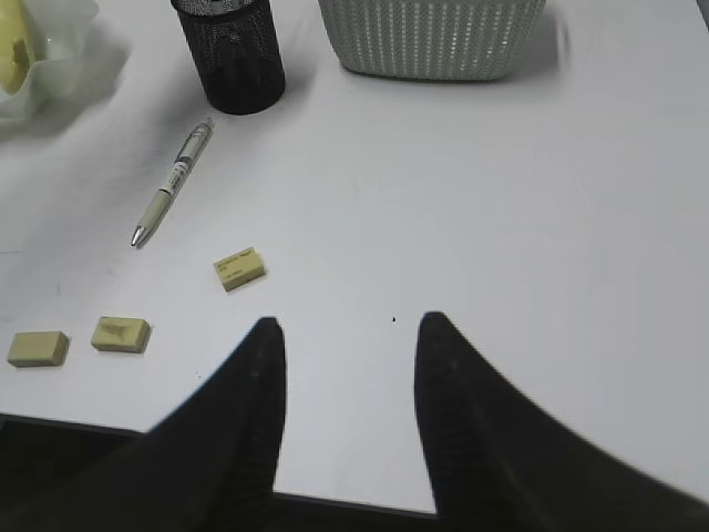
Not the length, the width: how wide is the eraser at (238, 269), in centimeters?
2.3 cm
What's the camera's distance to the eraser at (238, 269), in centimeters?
38.3 cm
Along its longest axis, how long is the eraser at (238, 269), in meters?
0.033 m
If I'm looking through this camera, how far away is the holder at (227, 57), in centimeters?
45.1 cm
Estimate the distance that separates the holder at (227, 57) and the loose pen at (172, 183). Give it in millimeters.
114 mm
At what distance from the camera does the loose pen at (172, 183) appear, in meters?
0.439 m
